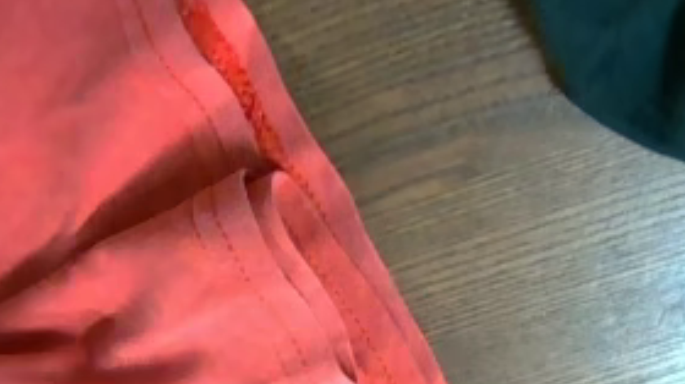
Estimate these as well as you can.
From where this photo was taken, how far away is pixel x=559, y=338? 21.4 centimetres
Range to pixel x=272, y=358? 21.4 centimetres
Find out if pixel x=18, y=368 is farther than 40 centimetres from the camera No
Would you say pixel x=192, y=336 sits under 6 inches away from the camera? No
